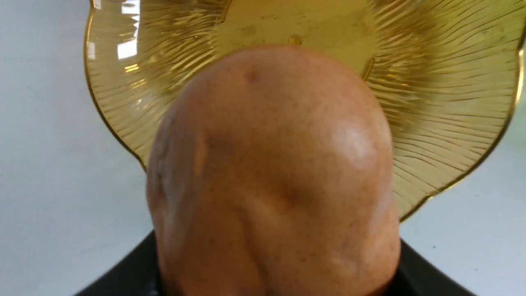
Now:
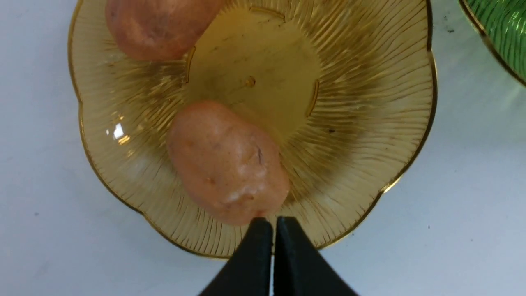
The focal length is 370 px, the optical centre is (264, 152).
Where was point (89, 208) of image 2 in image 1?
[65, 141]
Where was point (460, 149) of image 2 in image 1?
[503, 175]
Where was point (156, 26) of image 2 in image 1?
out of view
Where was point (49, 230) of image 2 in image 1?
[11, 156]
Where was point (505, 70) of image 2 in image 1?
out of view
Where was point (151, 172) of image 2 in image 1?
[155, 114]
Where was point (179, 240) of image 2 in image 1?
hidden
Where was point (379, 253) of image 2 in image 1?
hidden
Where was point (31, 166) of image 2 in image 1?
[7, 76]
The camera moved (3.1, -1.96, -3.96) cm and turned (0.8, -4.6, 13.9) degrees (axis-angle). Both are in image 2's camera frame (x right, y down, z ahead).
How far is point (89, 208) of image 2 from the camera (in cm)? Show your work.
Same point in image 1: (65, 141)
Lens distortion: small
With the camera's turn undone = (65, 141) rotated by (-0.8, 4.6, -13.9) degrees = (105, 189)
Parallax in y = 189 - 208 = -19 px
Pixels from centre = 189 - 152 = 37 px
Depth = (focal length * move down - pixels from centre * move ahead) / parallax = (370 * (-1.96) - 37 * (-3.96)) / (-19) = (-725.2 - (-146.52)) / (-19) = -578.68 / (-19) = 30.5 cm
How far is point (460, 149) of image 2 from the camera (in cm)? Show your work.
Same point in image 1: (503, 175)
Lens distortion: small
With the camera's turn undone = (503, 175) rotated by (-0.8, 4.6, -13.9) degrees = (546, 116)
Parallax in x = 546 - 460 = 86 px
Pixels from centre = 546 - 264 = 282 px
Depth = (focal length * move right - pixels from centre * move ahead) / parallax = (370 * 3.1 - 282 * (-3.96)) / 86 = (1147 - (-1116.72)) / 86 = 2263.72 / 86 = 26.3 cm
